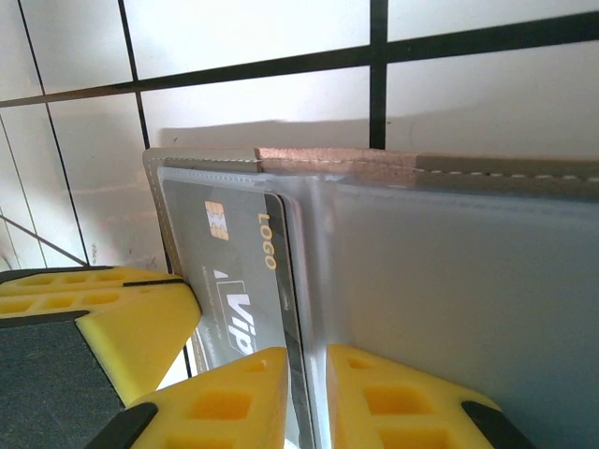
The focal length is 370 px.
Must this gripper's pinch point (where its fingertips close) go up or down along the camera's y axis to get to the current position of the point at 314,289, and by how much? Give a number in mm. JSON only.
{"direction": "up", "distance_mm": 20}

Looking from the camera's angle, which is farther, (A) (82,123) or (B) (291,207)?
(A) (82,123)

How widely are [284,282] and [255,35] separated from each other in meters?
0.06

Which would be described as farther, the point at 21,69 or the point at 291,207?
the point at 21,69

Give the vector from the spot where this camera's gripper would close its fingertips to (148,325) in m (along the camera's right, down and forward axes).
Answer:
(-0.049, -0.004, 0.022)

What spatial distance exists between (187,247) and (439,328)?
8.6 centimetres

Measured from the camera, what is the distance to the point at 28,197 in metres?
0.28

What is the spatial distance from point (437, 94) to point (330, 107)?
0.97 inches

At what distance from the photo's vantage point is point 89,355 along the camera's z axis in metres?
0.10

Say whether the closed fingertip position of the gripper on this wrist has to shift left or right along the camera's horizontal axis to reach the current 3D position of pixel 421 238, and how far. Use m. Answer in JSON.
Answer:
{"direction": "right", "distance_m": 0.021}

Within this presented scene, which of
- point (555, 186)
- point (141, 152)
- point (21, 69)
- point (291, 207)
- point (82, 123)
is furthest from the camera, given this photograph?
point (21, 69)

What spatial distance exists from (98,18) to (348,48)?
114 mm

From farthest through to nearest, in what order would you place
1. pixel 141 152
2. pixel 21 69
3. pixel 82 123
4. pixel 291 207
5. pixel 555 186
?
pixel 21 69
pixel 82 123
pixel 141 152
pixel 291 207
pixel 555 186

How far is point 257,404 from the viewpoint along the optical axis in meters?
0.06

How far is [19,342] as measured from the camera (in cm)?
9.5

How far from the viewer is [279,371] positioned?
7.6cm

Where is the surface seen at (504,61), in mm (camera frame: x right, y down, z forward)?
(34, -28, 61)

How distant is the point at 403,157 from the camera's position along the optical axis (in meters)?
0.07

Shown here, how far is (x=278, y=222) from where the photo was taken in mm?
89

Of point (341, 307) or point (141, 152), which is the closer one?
point (341, 307)

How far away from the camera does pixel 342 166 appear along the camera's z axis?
0.08 m

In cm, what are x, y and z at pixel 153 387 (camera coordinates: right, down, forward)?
(-4.5, 5.0, 11.4)

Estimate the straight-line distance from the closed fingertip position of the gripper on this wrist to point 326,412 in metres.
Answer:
0.02

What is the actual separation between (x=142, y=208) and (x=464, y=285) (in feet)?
0.45

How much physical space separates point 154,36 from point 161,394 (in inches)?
4.31

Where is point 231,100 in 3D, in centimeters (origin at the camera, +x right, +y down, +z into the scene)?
(-1.9, -3.7, 10.6)

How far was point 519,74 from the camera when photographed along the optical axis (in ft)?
0.20
